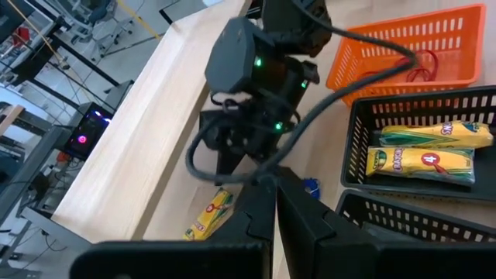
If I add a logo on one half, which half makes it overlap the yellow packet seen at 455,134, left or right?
right
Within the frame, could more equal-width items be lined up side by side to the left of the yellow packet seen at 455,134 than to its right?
yes
